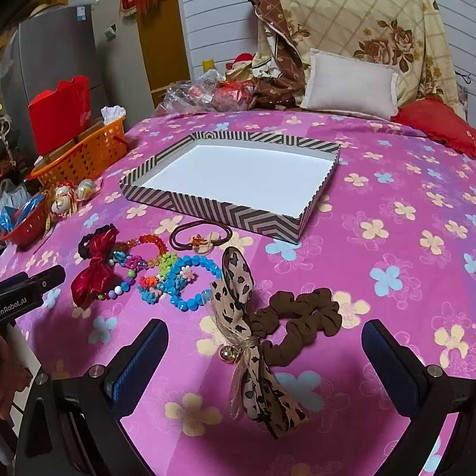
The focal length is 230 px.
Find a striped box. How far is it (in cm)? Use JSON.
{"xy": [283, 227], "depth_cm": 23.8}
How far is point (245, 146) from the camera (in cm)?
43.6
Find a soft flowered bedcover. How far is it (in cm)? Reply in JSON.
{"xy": [426, 239], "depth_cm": 24.0}
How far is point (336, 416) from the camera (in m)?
0.133
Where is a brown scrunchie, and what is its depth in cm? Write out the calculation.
Location: (312, 313)
Edges: (276, 292), (309, 344)
Size in the image = √((309 − 276)² + (344 − 292)²) = 62 px
Real size ≈ 4.9 cm
Depth = focal length × real size ÷ size in the image = 230 × 4.9 ÷ 62 = 18.2 cm
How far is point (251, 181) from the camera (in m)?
0.347
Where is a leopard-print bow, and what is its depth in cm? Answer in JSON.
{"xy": [266, 402], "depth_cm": 12.7}
